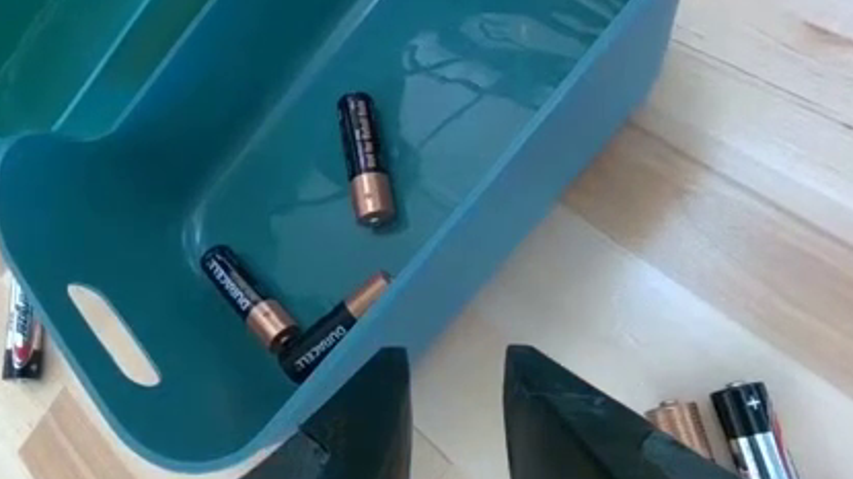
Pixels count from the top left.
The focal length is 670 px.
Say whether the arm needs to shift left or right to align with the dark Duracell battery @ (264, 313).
Should be left.
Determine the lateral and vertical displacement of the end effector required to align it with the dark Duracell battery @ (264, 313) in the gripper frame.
Move the gripper 2.1 in left and 1.7 in down.
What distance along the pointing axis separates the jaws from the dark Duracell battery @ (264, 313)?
4.7 in or so.
